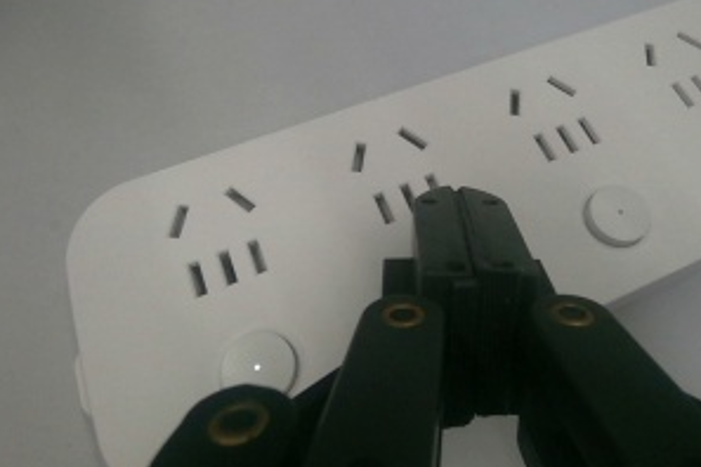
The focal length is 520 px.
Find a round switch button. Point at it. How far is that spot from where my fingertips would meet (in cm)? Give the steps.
Where the fingertips would meet: at (438, 230), depth ≈ 11.2 cm
Round switch button: at (260, 359), depth ≈ 10.0 cm
Ahead = object depth − fingertip depth = 10.0 − 11.2 = -1.2 cm
Right of the fingertips ≈ -3.6 cm
Down from the fingertips ≈ 2.5 cm
Distance = √(ahead² + right² + down²) = √((-1.2)² + (-3.6)² + 2.5²) = 4.5 cm
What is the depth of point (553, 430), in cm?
6.4
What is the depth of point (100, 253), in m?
0.108
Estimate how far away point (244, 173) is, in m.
0.118
